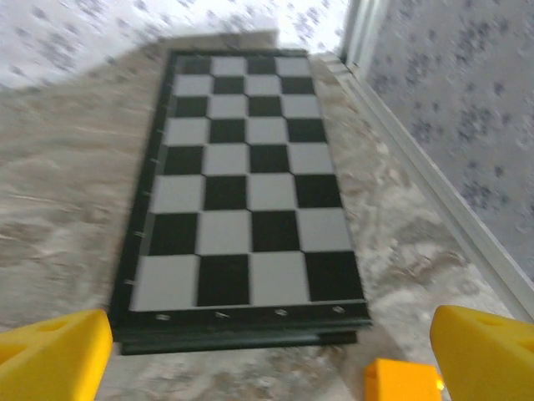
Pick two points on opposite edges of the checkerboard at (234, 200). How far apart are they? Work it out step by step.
Physical size ≈ 17.5 cm
Opposite edges: (133, 201), (339, 199)
Size in pixels = sqrt((339 - 133)^2 + (201 - 199)^2) = 206 px
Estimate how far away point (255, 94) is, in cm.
36.7
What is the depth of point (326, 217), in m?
0.270
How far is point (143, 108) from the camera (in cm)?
40.9
